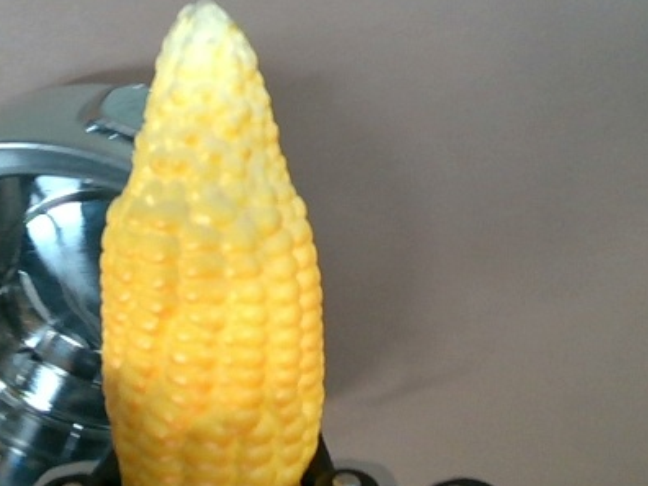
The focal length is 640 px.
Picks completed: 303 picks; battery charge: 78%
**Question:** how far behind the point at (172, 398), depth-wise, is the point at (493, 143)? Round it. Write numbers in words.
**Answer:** eleven inches

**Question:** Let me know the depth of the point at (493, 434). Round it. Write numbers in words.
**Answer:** nineteen inches

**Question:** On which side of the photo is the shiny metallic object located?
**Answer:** The shiny metallic object is on the left side of the photo.

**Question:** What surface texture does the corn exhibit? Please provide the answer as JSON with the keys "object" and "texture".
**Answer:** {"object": "corn", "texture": "bumpy, with rows of rounded kernels"}

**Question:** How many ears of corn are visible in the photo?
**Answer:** There is one ear of corn visible.

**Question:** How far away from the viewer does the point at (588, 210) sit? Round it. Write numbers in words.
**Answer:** sixteen inches

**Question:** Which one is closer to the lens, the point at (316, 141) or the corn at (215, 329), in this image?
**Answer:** the corn at (215, 329)

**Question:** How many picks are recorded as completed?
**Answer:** 303 picks

